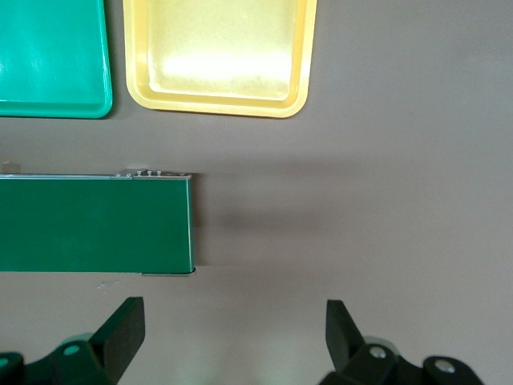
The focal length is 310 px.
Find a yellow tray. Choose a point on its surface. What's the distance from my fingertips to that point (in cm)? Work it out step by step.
Where the fingertips would meet: pixel (238, 306), depth ≈ 16.4 cm
Yellow tray: pixel (214, 56), depth ≈ 46.4 cm
Ahead = object depth - fingertip depth = 46.4 - 16.4 = 30.0 cm
Right of the fingertips ≈ -5.6 cm
Down from the fingertips ≈ -26.6 cm
Distance = sqrt(ahead^2 + right^2 + down^2) = sqrt(30.0^2 + (-5.6)^2 + (-26.6)^2) = 40.5 cm
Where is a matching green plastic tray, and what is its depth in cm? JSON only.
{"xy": [54, 52], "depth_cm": 46.1}
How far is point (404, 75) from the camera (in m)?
0.473
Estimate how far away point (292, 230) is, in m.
0.540
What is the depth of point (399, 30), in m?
0.456
